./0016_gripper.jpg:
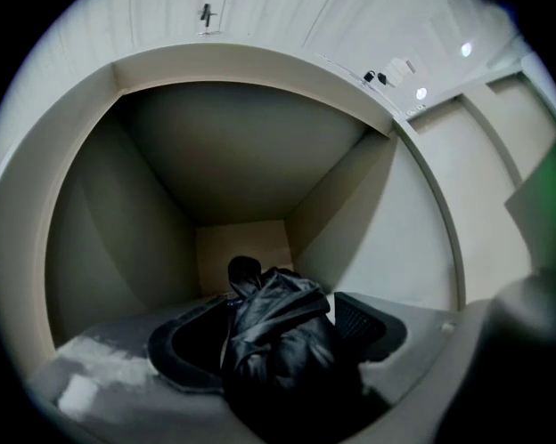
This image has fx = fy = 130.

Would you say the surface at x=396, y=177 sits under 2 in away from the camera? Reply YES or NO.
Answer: NO
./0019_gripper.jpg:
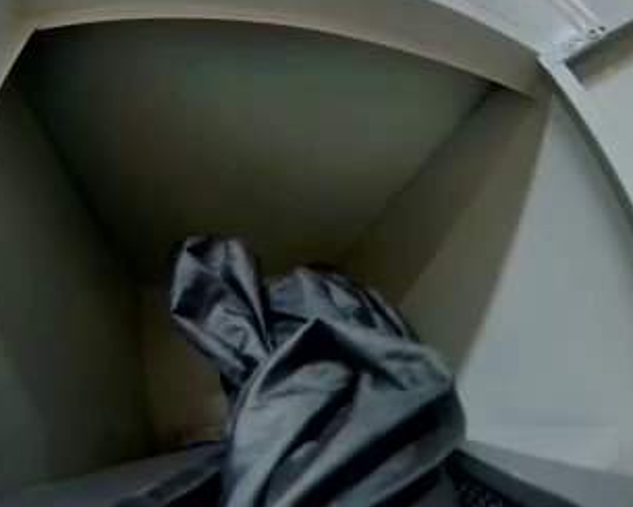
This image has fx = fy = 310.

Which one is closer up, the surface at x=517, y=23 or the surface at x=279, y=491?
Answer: The surface at x=279, y=491
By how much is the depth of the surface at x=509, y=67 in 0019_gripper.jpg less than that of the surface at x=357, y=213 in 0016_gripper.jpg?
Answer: 2.0 in
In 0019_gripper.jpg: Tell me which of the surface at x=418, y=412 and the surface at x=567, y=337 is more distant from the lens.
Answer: The surface at x=567, y=337
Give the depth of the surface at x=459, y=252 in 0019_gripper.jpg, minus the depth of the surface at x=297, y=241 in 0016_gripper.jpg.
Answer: -5.5 in
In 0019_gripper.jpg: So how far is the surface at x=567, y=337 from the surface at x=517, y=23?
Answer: About 7.2 in
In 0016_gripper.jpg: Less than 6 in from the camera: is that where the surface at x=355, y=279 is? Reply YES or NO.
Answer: NO
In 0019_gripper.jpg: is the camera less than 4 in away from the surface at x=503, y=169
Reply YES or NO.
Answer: NO
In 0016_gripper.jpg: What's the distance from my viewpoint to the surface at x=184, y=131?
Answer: About 3.8 in
